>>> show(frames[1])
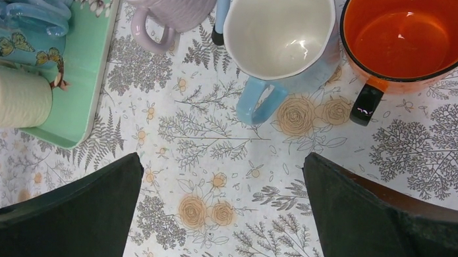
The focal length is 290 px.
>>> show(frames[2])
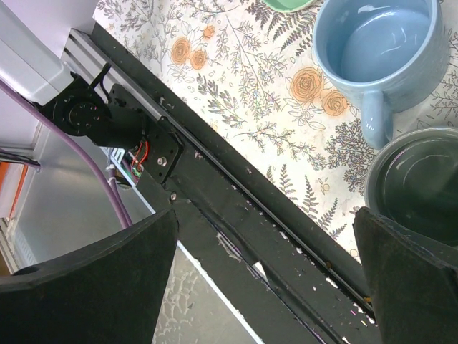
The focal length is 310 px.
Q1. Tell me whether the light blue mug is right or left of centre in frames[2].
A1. right

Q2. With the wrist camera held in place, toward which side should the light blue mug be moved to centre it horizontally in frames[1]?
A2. right

